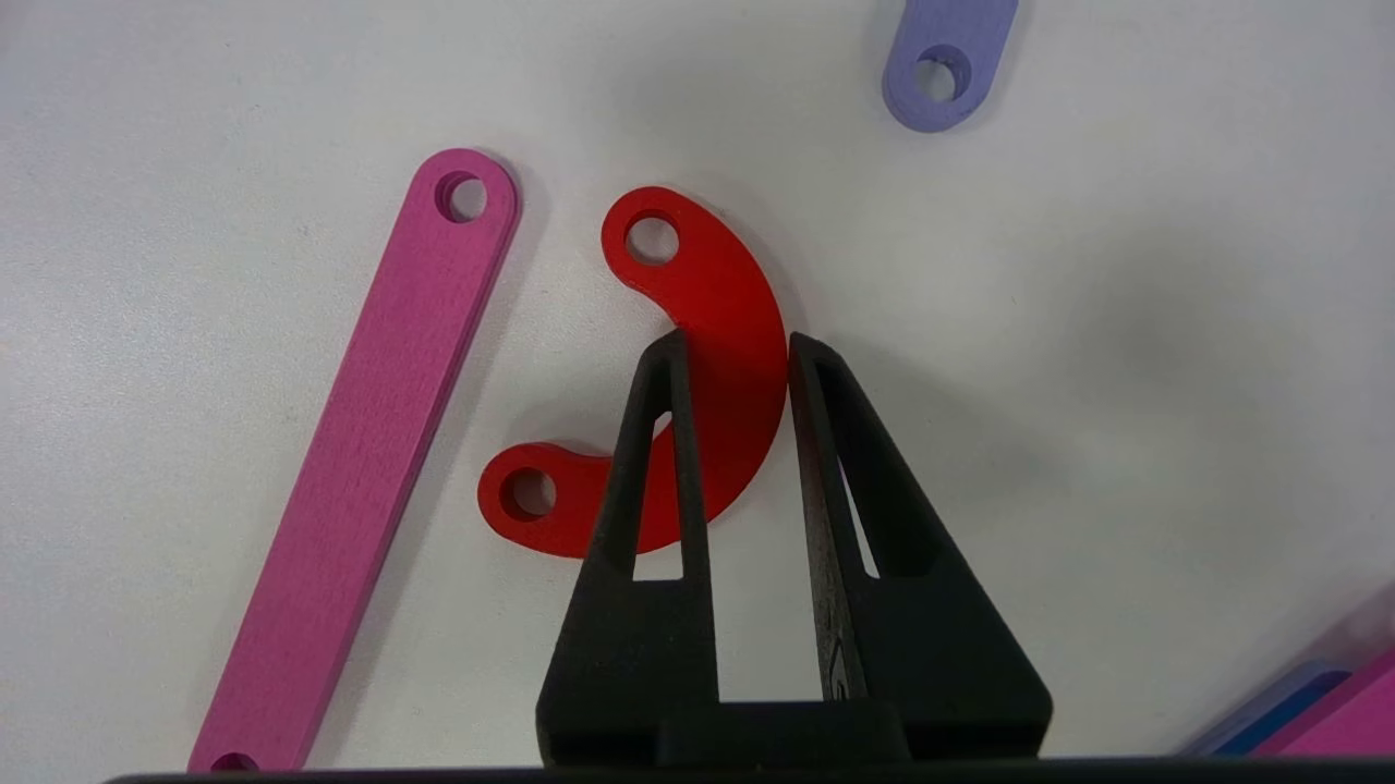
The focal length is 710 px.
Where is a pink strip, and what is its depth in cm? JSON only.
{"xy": [423, 306], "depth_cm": 12.2}
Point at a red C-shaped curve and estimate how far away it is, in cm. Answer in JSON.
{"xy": [710, 290], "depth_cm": 12.4}
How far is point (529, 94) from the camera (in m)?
0.127
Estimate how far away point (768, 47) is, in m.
0.128
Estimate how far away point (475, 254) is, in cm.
12.2
